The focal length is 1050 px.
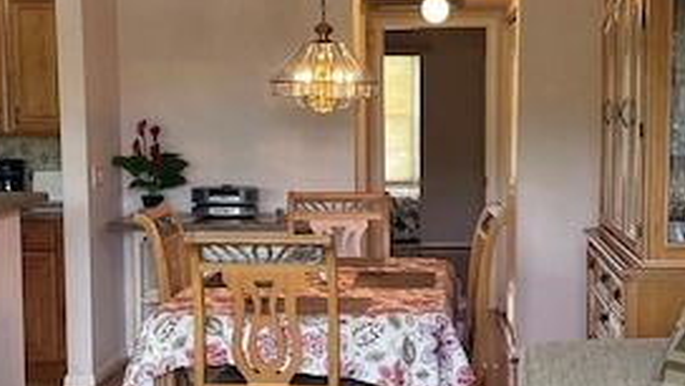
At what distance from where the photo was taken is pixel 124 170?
5.86m

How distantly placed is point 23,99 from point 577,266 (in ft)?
10.4

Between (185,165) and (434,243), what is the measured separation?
5.01 metres

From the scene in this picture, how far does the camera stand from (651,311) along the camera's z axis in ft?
11.8

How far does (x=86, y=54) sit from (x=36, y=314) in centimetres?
140

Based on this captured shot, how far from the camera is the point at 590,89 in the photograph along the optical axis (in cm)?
572

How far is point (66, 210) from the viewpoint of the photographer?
5386 mm

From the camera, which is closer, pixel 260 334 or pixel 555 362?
pixel 555 362

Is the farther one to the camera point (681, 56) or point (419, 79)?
point (419, 79)

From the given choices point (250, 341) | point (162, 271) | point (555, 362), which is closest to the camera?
point (555, 362)

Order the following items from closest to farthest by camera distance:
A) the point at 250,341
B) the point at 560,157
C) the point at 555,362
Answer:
1. the point at 555,362
2. the point at 250,341
3. the point at 560,157

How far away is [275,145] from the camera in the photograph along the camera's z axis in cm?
597

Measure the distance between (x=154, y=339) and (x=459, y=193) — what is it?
757 cm

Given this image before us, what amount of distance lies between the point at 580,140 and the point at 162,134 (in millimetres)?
2326

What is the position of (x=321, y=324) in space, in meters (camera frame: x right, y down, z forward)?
(-0.07, 0.41, 3.29)

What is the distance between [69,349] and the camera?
213 inches

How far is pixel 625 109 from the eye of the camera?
4.12 metres

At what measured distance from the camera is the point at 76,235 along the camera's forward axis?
5.36 meters

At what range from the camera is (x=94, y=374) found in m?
5.41

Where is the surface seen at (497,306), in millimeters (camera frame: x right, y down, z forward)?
(1077, 788, 7243)

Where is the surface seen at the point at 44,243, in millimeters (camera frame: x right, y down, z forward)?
(-1567, 269, 5650)

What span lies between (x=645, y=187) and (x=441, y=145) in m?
7.10

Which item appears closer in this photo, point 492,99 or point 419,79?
point 492,99
